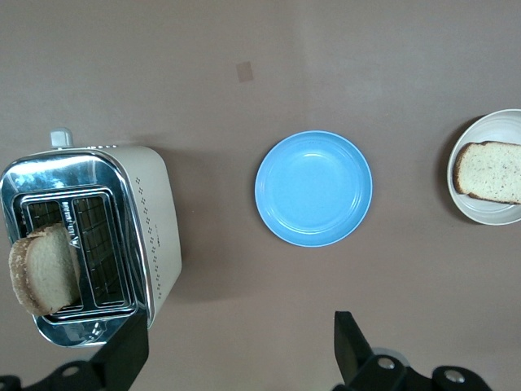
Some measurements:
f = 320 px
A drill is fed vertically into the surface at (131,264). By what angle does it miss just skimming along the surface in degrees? 88 degrees
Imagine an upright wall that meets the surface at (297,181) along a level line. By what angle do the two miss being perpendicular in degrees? 1 degree
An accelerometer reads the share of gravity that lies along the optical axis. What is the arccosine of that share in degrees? 10 degrees
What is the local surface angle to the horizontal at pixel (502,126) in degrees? 9 degrees
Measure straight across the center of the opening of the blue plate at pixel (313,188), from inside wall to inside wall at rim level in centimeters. 18.5 cm
